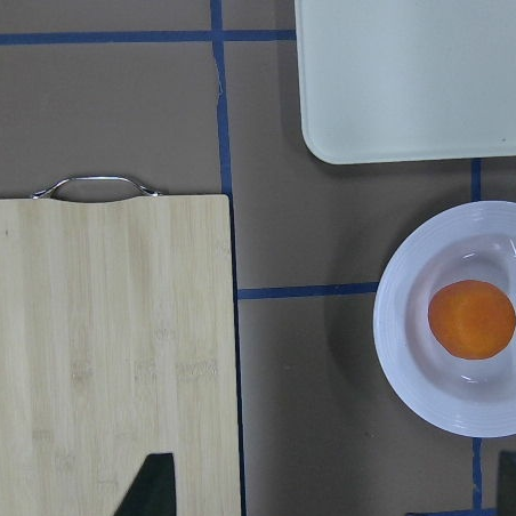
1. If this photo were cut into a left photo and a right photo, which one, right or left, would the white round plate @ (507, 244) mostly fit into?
right
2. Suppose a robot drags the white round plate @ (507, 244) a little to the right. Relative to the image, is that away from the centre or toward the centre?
away from the centre
